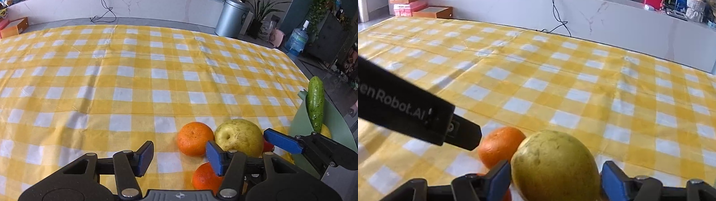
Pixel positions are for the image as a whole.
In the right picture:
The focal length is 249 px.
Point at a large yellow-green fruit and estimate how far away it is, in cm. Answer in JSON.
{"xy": [556, 175], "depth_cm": 15.5}
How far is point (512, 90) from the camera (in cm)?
33.3
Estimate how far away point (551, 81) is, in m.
0.363
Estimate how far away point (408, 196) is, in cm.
7.2
